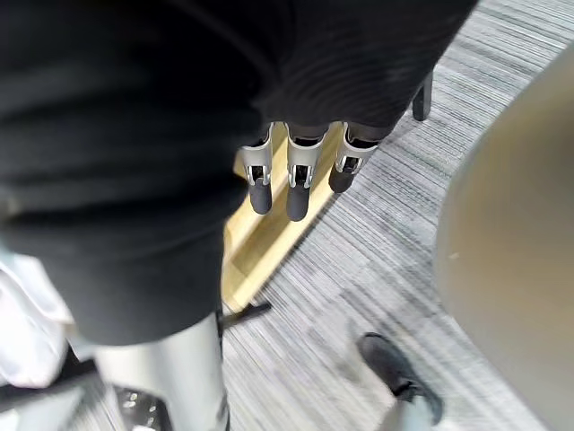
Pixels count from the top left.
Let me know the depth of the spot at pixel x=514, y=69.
50.2 cm
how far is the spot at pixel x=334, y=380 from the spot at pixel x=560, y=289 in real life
56.3 cm
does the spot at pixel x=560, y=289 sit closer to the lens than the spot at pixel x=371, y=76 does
No
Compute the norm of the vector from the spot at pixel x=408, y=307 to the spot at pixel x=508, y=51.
52.5 cm
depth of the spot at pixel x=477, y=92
52.1 cm
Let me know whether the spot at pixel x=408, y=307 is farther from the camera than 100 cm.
No
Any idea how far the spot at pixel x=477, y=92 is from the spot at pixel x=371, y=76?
62.5 cm
